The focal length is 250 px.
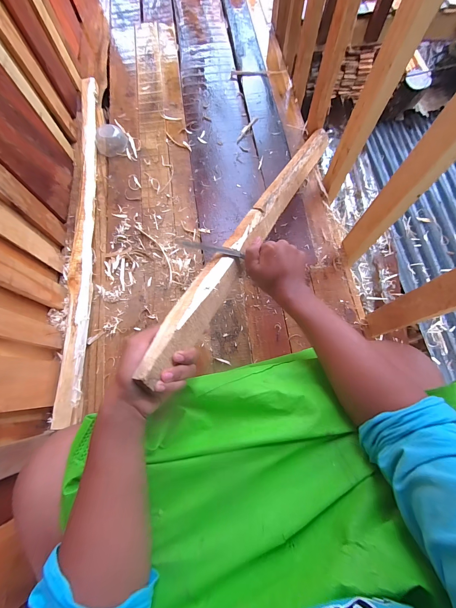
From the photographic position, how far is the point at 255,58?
865 millimetres

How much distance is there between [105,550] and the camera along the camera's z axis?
0.860 feet

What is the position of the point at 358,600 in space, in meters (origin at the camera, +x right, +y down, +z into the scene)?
(0.110, 0.250, 0.213)

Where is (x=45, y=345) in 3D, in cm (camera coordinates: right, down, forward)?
(-38.3, 8.7, 52.9)

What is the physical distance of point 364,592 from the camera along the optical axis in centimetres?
21.8

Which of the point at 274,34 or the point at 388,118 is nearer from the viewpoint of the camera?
the point at 274,34

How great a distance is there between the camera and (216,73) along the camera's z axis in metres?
0.847

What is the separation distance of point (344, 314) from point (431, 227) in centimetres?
101.4

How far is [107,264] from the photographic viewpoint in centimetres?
62.7

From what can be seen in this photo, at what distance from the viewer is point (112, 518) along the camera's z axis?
0.886ft

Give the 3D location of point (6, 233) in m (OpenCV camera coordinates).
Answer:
(-0.420, -0.134, 0.479)

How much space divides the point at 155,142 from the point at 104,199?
24.0cm

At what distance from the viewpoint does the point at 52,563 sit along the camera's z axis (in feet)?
0.866

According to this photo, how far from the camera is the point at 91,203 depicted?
2.206 feet

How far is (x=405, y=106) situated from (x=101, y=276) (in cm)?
152.1

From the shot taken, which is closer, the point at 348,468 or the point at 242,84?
the point at 348,468

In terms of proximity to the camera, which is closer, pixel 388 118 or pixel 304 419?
pixel 304 419

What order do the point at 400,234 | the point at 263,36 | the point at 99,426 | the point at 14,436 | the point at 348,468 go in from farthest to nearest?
the point at 400,234, the point at 263,36, the point at 14,436, the point at 348,468, the point at 99,426

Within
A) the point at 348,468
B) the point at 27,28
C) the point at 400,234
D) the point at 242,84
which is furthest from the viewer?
the point at 400,234

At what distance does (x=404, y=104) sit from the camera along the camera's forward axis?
1.171m

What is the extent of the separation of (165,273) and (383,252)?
3.294ft

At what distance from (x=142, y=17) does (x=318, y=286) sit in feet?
4.066

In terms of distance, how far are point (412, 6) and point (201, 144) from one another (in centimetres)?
51.4
